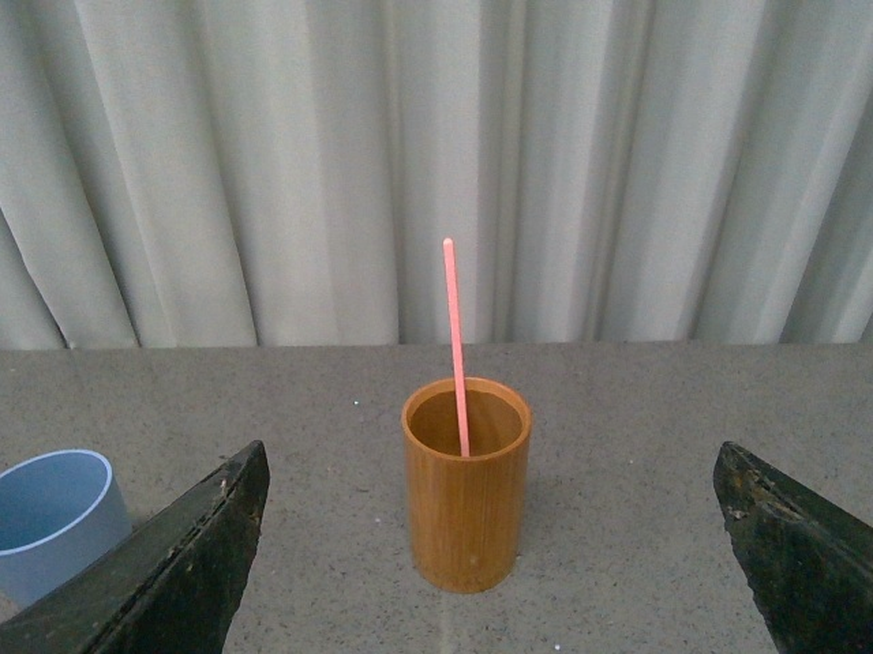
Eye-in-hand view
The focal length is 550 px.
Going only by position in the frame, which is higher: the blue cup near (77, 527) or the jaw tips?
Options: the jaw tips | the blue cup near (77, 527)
the jaw tips
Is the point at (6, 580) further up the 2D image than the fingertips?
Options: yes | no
no
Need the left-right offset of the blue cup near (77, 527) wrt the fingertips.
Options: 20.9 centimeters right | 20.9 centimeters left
20.9 centimeters left
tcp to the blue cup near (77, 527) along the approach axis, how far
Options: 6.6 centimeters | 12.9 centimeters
12.9 centimeters
